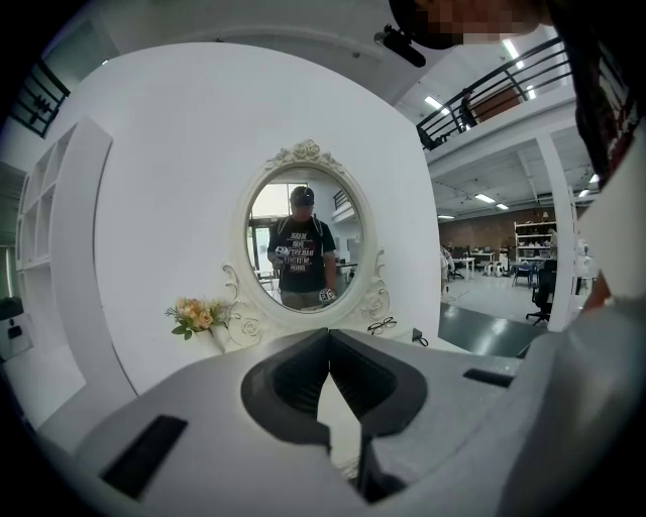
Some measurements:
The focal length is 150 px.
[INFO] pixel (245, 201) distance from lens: 0.456 metres
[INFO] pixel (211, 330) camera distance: 0.398 metres
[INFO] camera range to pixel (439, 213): 4.544 metres
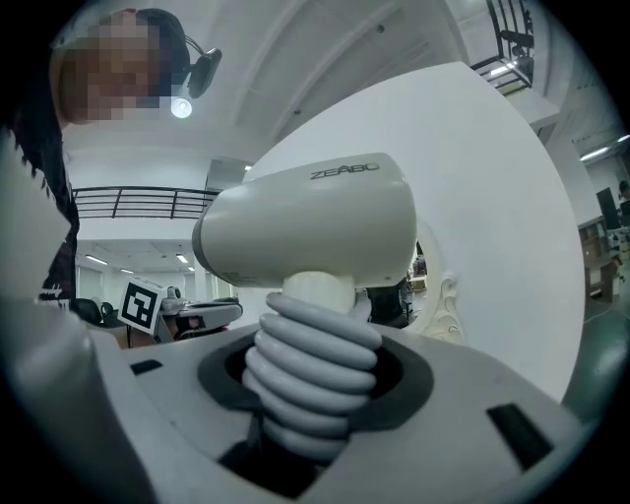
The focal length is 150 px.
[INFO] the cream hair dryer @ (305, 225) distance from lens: 0.076 metres
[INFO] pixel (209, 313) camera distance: 0.188 metres
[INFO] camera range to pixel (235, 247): 0.088 metres
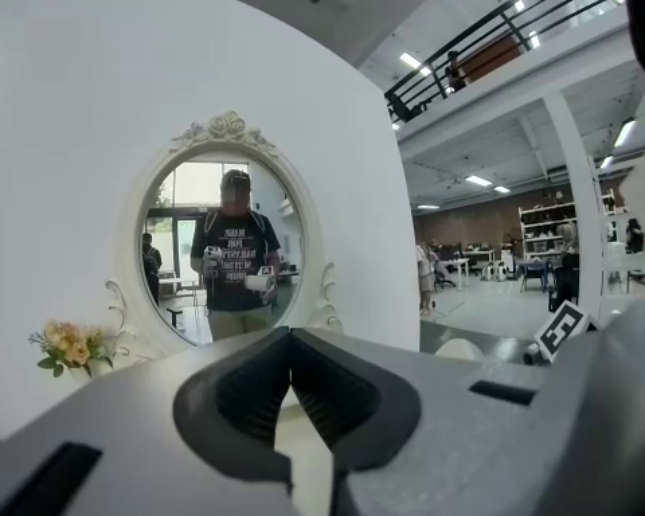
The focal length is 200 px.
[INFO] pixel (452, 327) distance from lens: 2.794 metres
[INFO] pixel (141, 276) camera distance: 0.362 metres
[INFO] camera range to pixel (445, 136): 2.342 metres
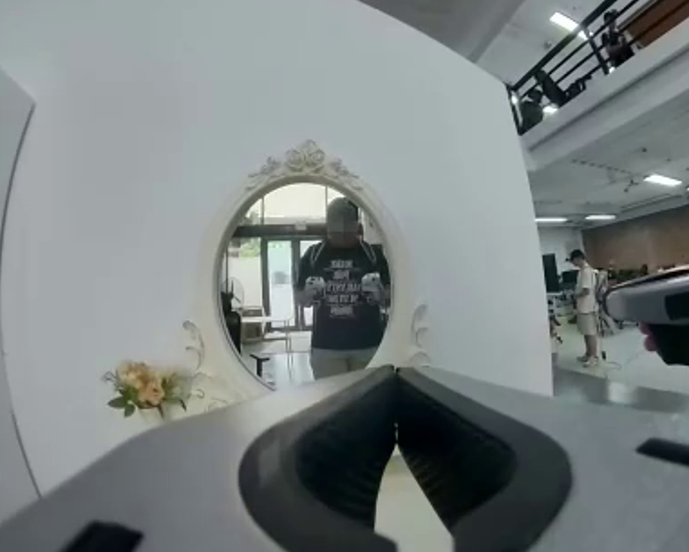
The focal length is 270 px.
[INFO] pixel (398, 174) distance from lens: 0.731 metres
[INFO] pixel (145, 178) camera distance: 0.620 metres
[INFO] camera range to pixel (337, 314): 0.730 metres
